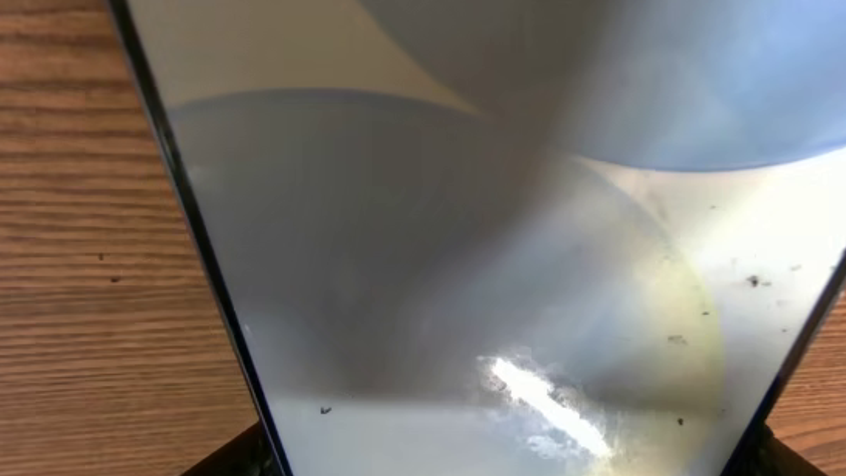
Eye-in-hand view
**Distance and direction, both horizontal and vertical, from the gripper's aim to the phone @ (535, 189)?
[1] right: 0.01 metres, up: 0.06 metres
[2] right: 0.01 metres, down: 0.06 metres**
[1] right: 0.01 metres, up: 0.06 metres

